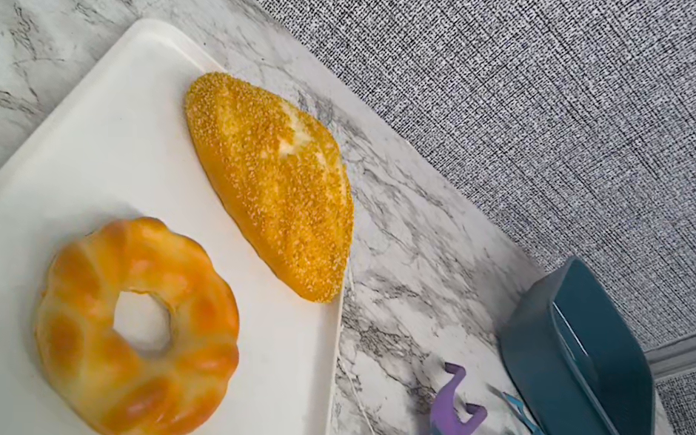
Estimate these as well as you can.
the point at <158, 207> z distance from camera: 283 millimeters.
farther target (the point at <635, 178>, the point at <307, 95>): The point at <635, 178>.
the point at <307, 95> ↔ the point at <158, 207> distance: 247 millimeters.
